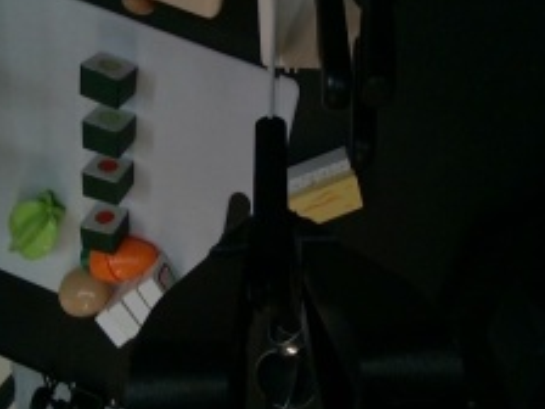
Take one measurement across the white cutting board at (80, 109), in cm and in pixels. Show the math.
Actual size ≈ 28.6 cm
Edge pixels: (19, 274), (116, 14)
Apparent size = √((116 − 19)² + (274 − 14)²) = 278 px
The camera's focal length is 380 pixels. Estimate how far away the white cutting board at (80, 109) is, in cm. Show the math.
Depth = focal length × actual size / apparent size = 380 × 28.6 / 278 = 39.1 cm
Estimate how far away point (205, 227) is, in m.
0.40
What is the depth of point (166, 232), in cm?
40.8
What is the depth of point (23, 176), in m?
0.42
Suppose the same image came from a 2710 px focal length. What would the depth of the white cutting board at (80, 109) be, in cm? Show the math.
Depth = focal length × actual size / apparent size = 2710 × 28.6 / 278 = 278.8 cm
